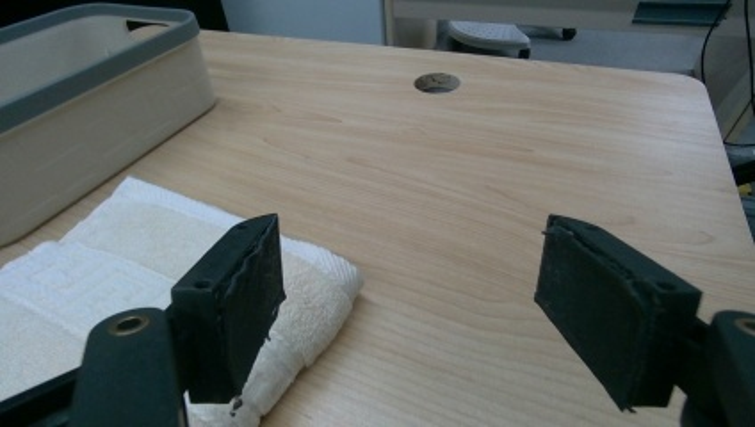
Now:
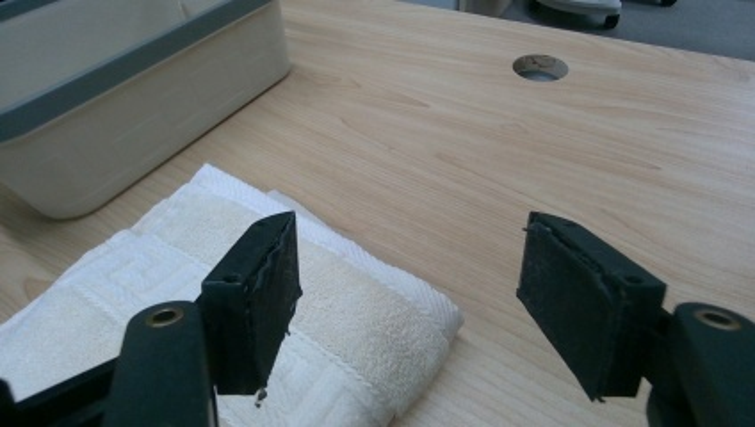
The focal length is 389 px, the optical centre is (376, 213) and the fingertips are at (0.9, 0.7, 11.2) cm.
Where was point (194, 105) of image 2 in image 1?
[121, 135]
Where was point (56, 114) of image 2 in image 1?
out of view
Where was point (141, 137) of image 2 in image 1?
[66, 165]
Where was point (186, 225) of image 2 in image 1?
[109, 230]
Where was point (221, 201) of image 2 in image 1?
[142, 205]
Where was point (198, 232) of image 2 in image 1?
[121, 233]
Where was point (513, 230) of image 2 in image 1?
[413, 210]
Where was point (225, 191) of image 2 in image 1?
[146, 197]
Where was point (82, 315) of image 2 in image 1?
[2, 312]
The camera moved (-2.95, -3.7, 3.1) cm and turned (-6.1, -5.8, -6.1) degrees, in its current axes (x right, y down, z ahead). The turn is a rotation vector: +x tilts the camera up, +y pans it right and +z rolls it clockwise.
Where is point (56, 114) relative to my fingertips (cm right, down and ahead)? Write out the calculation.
Match in image 1: out of view, so can't triangulate
Depth by eye ≈ 22.7 cm
Right of the camera ≈ -19.0 cm
Down from the camera ≈ -5.8 cm
From the fingertips = (right, down, depth) - fingertips = (-19.0, -5.8, 22.7) - (0.9, 0.7, 11.2) = (-19.9, -6.5, 11.5) cm
Between the fingers? no
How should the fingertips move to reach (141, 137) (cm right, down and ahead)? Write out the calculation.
Match in image 1: (66, 165)
Lens distortion: small
Corrected for the turn = (66, 165) rotated by (6.1, 5.8, 6.1) degrees = (128, 98)
Disparity in y = 98 - 137 = -39 px
Pixels from centre = 98 - 213 = -115 px
Depth = (focal length × move down - pixels from centre × move ahead) / disparity = (389 × (-3.7) - (-115) × 3.1) / (-39) = (-1439.3 - (-356.5)) / (-39) = -1082.8 / (-39) = 27.8 cm
Right of the camera ≈ -17.0 cm
Down from the camera ≈ -5.4 cm
From the fingertips = (right, down, depth) - fingertips = (-17.0, -5.4, 27.8) - (0.9, 0.7, 11.2) = (-17.9, -6.1, 16.6) cm
Between the fingers? no
